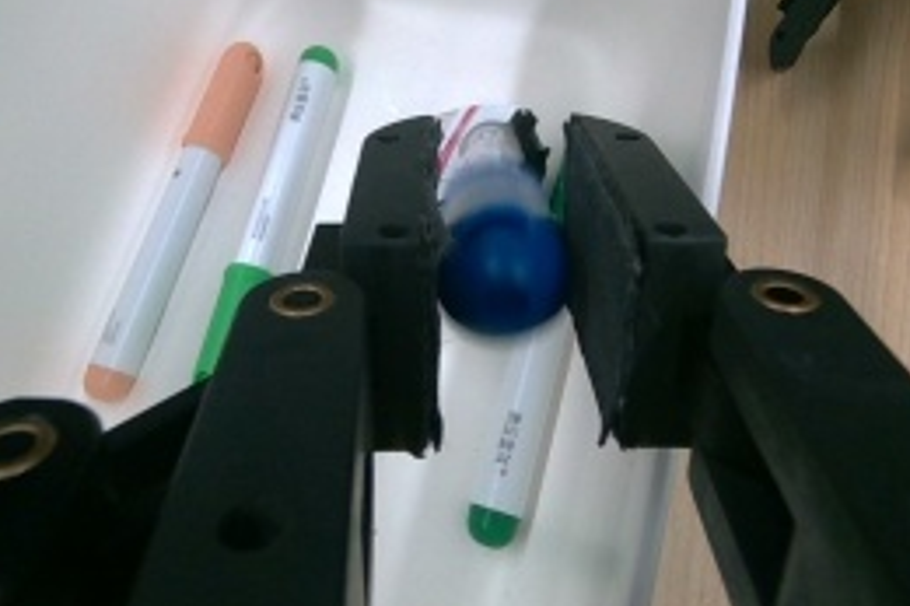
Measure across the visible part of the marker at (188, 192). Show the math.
Physical span ≈ 13.1 cm
Endpoints: (102, 396), (250, 48)
Apparent span = √((250 − 102)² + (396 − 48)²) = 378 px
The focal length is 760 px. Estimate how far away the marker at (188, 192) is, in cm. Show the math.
Distance = focal length × physical span ÷ apparent span = 760 × 13.1 ÷ 378 = 26.3 cm
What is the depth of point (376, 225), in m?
0.085
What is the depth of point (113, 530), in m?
0.062
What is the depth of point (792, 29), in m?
0.255
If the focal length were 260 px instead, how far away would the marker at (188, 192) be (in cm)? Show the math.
Distance = focal length × physical span ÷ apparent span = 260 × 13.1 ÷ 378 = 9.0 cm
